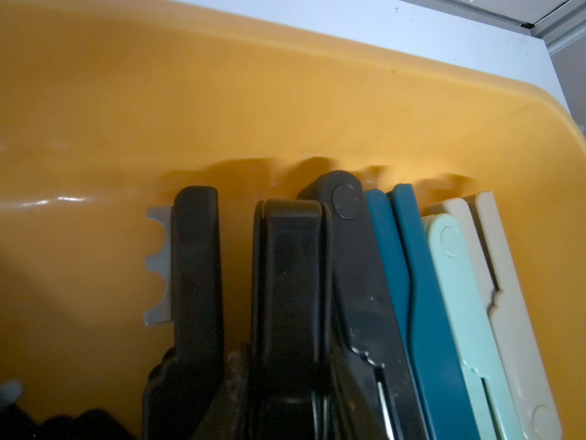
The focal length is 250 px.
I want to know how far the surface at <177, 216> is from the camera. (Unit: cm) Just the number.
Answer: 9.3
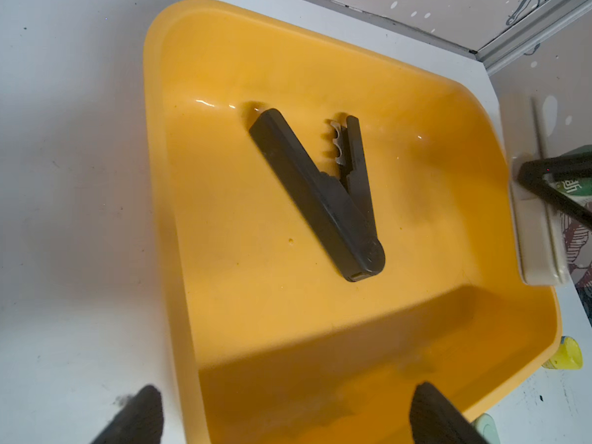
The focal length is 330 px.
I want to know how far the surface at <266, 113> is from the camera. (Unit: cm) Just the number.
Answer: 24.2
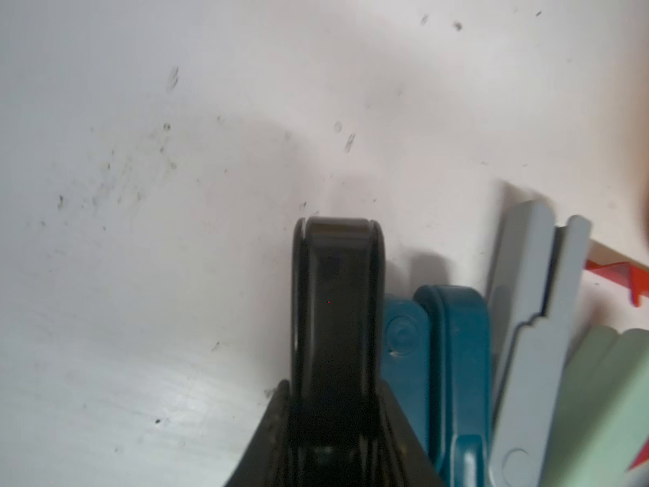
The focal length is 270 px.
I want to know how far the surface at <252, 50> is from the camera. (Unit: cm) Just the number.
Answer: 15.1
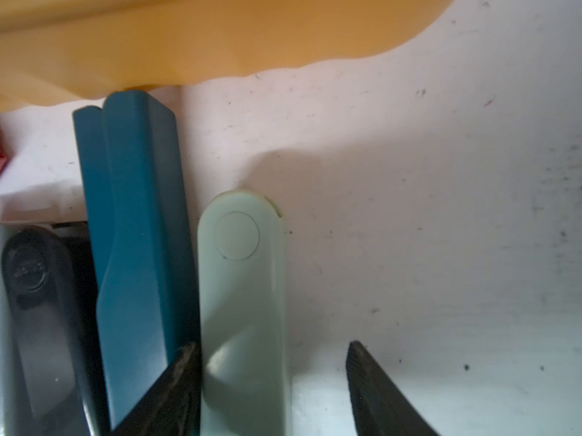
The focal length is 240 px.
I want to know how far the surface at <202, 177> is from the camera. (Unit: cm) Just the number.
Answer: 11.1
